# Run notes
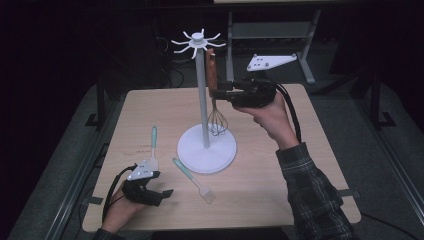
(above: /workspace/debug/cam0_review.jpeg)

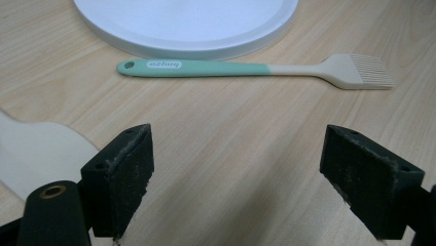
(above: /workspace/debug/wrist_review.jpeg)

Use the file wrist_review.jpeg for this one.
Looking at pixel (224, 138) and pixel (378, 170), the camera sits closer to pixel (378, 170).
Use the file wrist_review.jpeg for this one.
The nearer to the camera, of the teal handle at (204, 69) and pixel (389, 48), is the teal handle at (204, 69).
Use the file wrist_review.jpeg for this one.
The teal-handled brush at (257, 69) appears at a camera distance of 16.3 centimetres.
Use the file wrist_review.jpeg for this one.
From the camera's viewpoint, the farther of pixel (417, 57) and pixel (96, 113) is pixel (417, 57).
